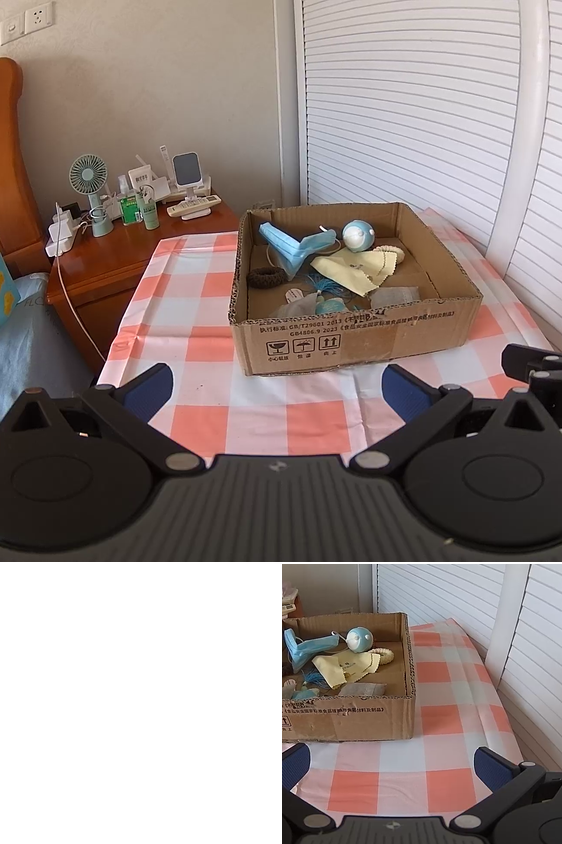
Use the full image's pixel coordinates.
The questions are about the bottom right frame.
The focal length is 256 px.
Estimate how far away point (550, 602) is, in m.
0.306
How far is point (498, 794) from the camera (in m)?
0.068
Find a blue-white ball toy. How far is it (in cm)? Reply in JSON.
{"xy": [360, 638], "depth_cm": 43.9}
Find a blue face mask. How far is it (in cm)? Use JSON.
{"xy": [306, 651], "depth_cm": 40.0}
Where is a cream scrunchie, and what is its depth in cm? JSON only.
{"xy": [384, 655], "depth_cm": 44.8}
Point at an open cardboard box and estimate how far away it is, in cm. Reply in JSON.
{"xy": [326, 720], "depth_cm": 29.8}
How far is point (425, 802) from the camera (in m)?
0.262
